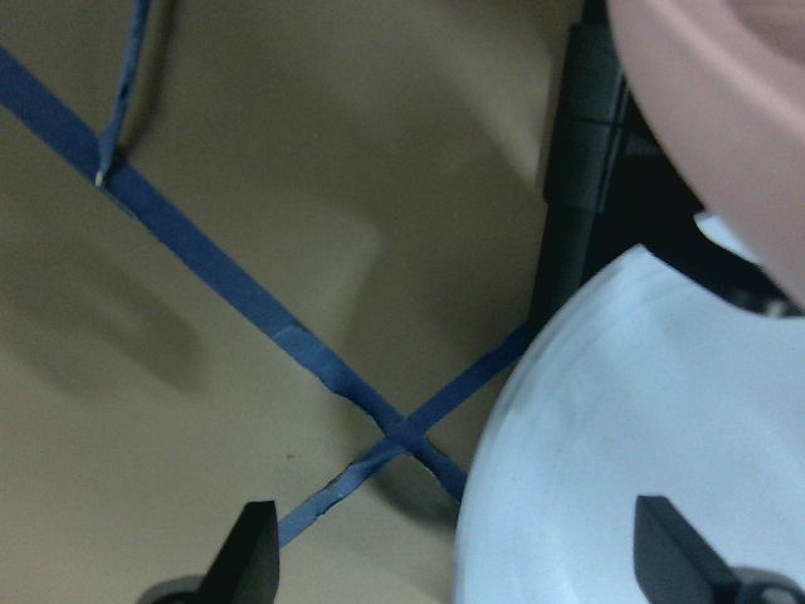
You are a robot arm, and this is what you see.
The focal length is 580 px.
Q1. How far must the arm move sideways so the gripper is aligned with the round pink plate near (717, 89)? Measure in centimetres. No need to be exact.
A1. right: 3

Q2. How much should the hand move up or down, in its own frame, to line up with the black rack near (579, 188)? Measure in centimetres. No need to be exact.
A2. up: 9

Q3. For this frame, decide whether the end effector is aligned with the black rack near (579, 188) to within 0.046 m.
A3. No.

